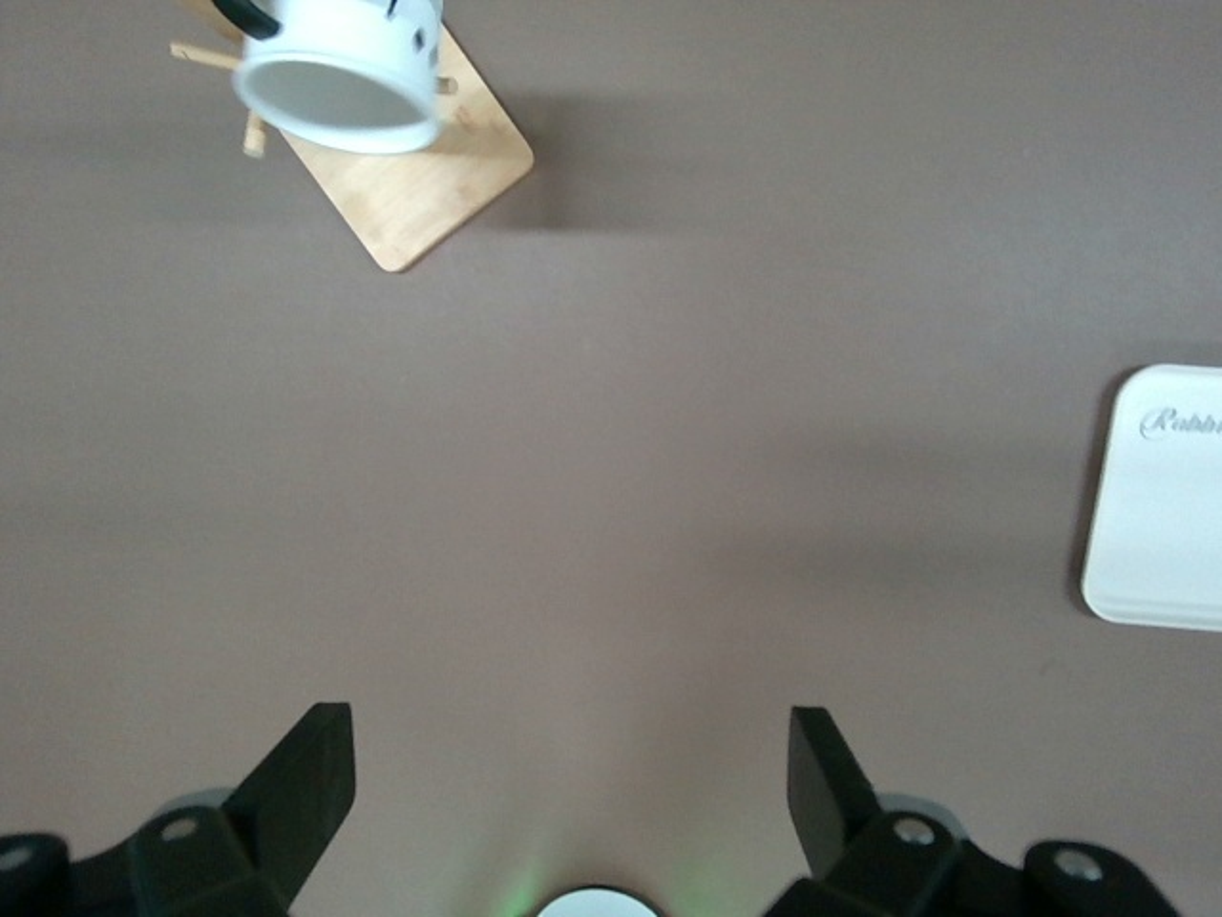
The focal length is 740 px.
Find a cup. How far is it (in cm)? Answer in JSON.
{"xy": [337, 71], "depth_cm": 34.3}
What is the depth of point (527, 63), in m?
0.600
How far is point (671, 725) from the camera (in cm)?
69.0
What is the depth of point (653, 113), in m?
0.601
